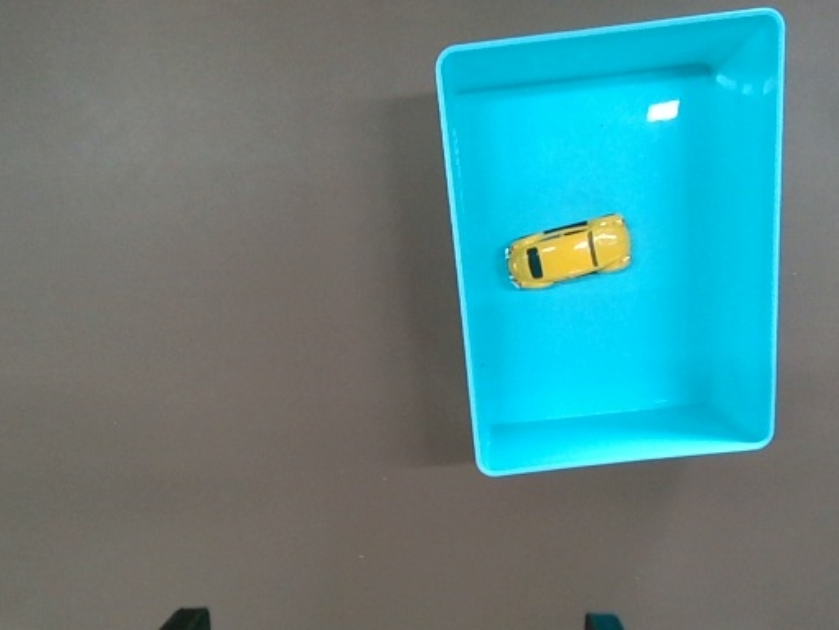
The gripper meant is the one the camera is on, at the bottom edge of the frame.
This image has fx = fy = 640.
horizontal and vertical gripper correction for the yellow beetle car ... Right 10.2 centimetres, up 13.2 centimetres
